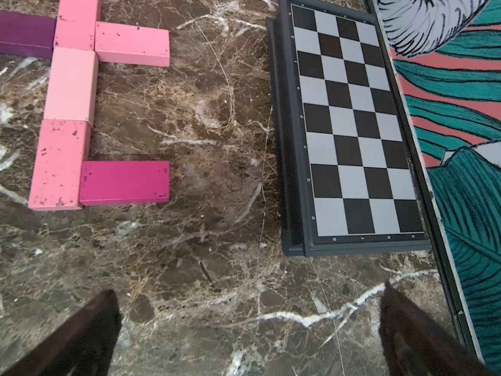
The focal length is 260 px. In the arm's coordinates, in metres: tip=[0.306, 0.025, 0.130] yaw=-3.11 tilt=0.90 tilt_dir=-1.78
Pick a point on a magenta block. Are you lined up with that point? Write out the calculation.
Magenta block: pixel (116, 183)
Where the gripper would land, going straight down: (204, 286)
Gap right in the picture ≈ -0.072 m
Gap up in the picture ≈ 0.064 m
Picture right, in the arm's axes = (cos(yaw), sin(yaw)) = (cos(-3.11), sin(-3.11)) = (-1.000, -0.032)
Picture up, in the arm's axes = (-sin(yaw), cos(yaw)) = (0.032, -1.000)
Move = gap right · picture right + gap up · picture up = -0.072 · (-1.000, -0.032) + 0.064 · (0.032, -1.000) = (0.074, -0.062) m
Goal = tip + move = (0.306, 0.025) + (0.074, -0.062) = (0.380, -0.037) m
Distance to move = √(0.074² + (-0.062)²) = 0.097 m
Lined up (within 0.02 m)? 0.097 ≥ 0.02, so no
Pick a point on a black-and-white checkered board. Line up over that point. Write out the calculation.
Black-and-white checkered board: pixel (365, 202)
Where the gripper would land, going straight down: (204, 286)
Gap right in the picture ≈ 0.131 m
Gap up in the picture ≈ 0.063 m
Picture right, in the arm's axes = (cos(yaw), sin(yaw)) = (cos(-3.11), sin(-3.11)) = (-1.000, -0.032)
Picture up, in the arm's axes = (-sin(yaw), cos(yaw)) = (0.032, -1.000)
Move = gap right · picture right + gap up · picture up = 0.131 · (-1.000, -0.032) + 0.063 · (0.032, -1.000) = (-0.129, -0.067) m
Goal = tip + move = (0.306, 0.025) + (-0.129, -0.067) = (0.177, -0.042) m
Distance to move = √((-0.129)² + (-0.067)²) = 0.145 m
Lined up already (within 0.02 m)? 0.145 ≥ 0.02, so no
